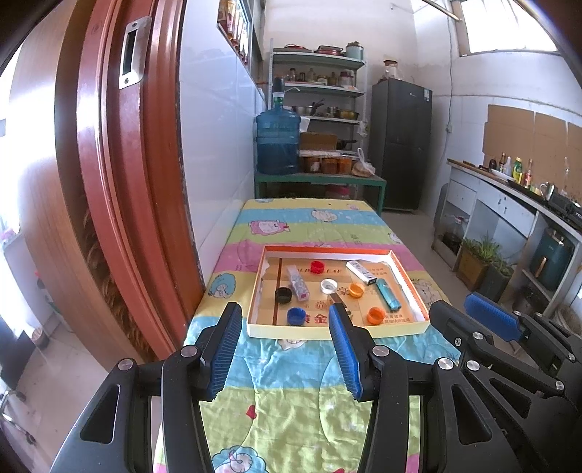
Input: So how far away from us is the point at <267, 351> in this picture?
Output: 302 mm.
Input: So how far away from us is the point at <100, 276> in this picture?
Output: 323 mm.
Input: So how far away from us is the point at <395, 227> in this picture?
Output: 1949 mm.
Input: So how far away from us is the point at <284, 226> in this picture?
Output: 671 mm.
Input: So how far away from us is the point at <100, 208> in this picture?
Output: 236 mm.
Input: So how far away from us is the point at <403, 342> in this picture?
Output: 307 mm.
Input: How much is the distance from the point at <100, 276> to the point at <100, 208>?
Output: 170 mm.
Input: i need the depth for the point at <440, 349>
Output: 284 mm.
